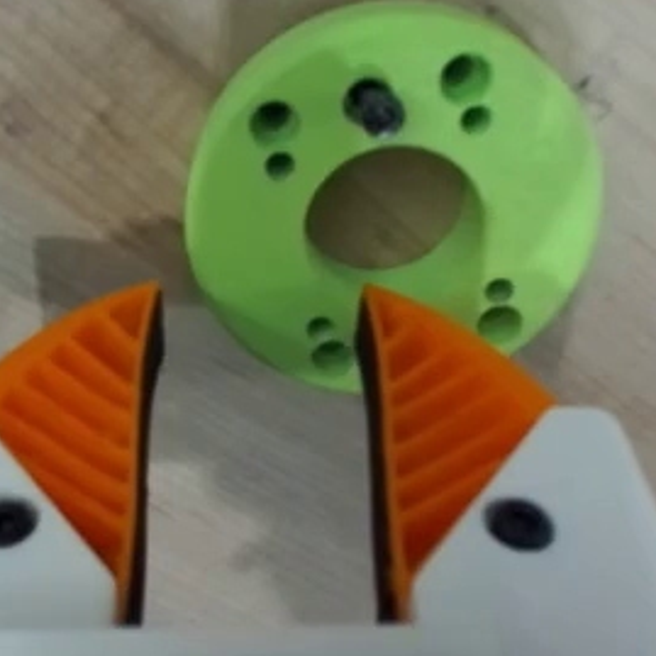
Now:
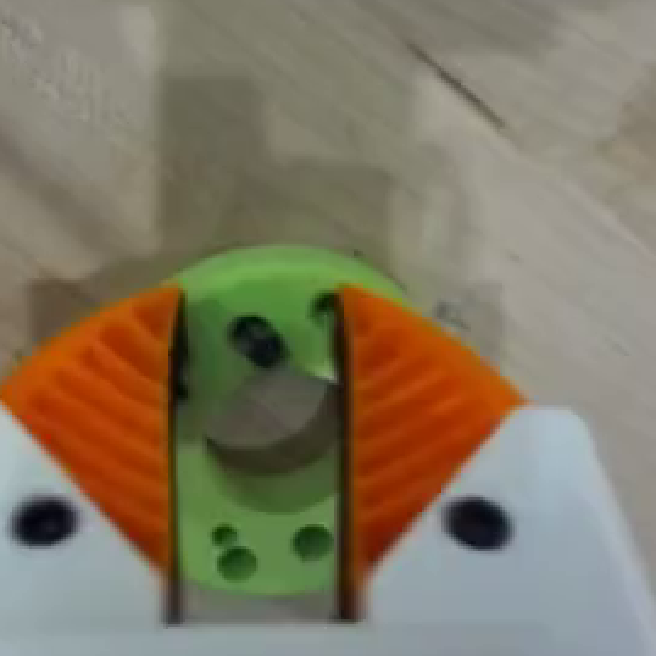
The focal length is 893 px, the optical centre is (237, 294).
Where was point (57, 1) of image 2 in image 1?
out of view
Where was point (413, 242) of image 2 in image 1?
out of view
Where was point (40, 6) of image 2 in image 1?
out of view
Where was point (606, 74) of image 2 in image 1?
out of view
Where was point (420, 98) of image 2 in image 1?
out of view
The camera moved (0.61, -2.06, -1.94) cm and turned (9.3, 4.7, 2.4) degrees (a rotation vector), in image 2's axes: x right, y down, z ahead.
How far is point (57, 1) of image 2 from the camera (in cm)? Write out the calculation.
Match in image 1: out of view, so can't triangulate
Depth ≈ 19.6 cm
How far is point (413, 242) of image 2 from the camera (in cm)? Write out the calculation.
Match in image 1: out of view, so can't triangulate
Depth ≈ 22.1 cm
